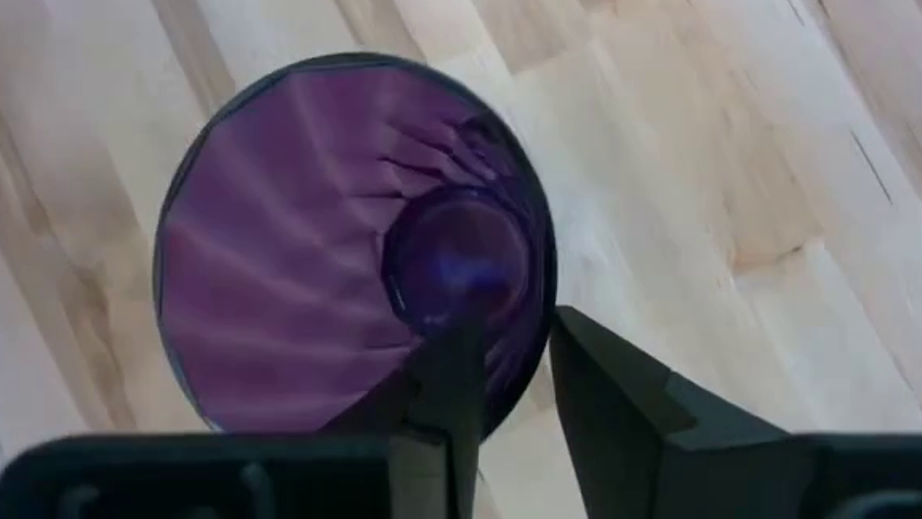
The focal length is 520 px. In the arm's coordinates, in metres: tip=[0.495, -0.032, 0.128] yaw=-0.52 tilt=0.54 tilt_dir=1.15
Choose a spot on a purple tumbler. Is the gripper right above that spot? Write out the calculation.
Purple tumbler: at (354, 231)
Spot straight below the gripper: (511, 332)
Offset right in the image ≈ -0.035 m
Offset up in the image ≈ 0.021 m
Image right, in the arm's axes = (cos(yaw), sin(yaw)) = (cos(-0.52), sin(-0.52)) = (0.868, -0.497)
Image up, in the arm's axes = (-sin(yaw), cos(yaw)) = (0.497, 0.868)
Move = offset right * image right + offset up * image up = -0.035 * (0.868, -0.497) + 0.021 * (0.497, 0.868) = (-0.020, 0.036) m
Target = tip + move = (0.495, -0.032) + (-0.020, 0.036) = (0.475, 0.004) m
Length of the move = sqrt((-0.020)^2 + 0.036^2) = 0.041 m
Lined up (within 0.02 m)? 0.041 >= 0.02, so no
